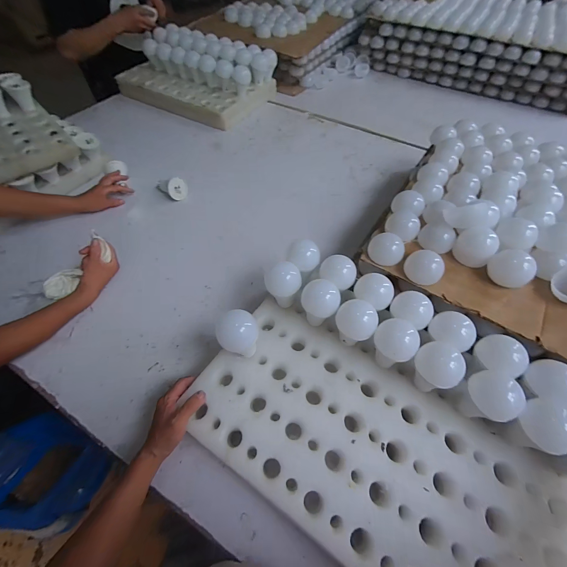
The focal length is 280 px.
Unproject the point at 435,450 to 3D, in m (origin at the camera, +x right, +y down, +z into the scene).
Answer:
(0.227, 0.250, 0.419)

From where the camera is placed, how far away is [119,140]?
3.635ft

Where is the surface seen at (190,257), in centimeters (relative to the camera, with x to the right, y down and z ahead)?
(-23.7, -6.6, 71.4)

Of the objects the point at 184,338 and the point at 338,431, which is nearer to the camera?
the point at 338,431

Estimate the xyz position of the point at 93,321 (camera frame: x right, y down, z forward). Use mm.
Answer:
(-405, 80, 597)

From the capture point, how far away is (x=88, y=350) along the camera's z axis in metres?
0.565

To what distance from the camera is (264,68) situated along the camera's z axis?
3.726 feet

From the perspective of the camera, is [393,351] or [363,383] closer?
[393,351]

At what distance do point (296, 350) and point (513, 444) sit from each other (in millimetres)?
352

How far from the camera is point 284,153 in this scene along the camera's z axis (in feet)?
3.257

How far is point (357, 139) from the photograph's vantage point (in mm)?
1022

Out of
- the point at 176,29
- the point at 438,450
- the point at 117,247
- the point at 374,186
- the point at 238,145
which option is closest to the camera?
the point at 438,450

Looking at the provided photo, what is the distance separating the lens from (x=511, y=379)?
1.296 ft

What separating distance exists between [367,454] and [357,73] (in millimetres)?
1601

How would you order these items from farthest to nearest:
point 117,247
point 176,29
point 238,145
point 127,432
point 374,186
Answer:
point 176,29, point 238,145, point 374,186, point 117,247, point 127,432

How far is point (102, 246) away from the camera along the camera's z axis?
617 millimetres

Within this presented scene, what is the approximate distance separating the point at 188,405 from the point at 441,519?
383 millimetres

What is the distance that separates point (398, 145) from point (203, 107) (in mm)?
724

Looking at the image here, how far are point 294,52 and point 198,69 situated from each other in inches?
16.77

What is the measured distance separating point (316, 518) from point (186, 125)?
1267 mm

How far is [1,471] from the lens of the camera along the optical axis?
700 millimetres

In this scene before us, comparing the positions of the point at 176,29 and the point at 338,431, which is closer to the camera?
the point at 338,431

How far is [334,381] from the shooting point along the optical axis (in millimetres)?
479
